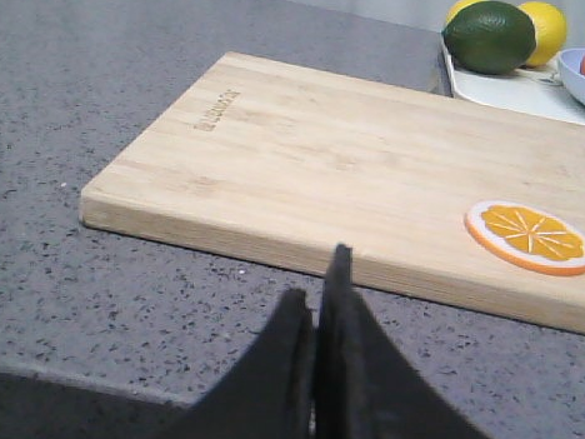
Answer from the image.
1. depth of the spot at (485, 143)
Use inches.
14.8 inches
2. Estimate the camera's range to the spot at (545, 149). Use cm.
38.3 centimeters
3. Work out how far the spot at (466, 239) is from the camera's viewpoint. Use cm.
26.9 centimeters
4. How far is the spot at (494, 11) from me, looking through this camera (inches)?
21.5 inches
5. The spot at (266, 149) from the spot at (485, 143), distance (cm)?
14.7 centimeters
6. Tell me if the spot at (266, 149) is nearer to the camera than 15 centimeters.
no
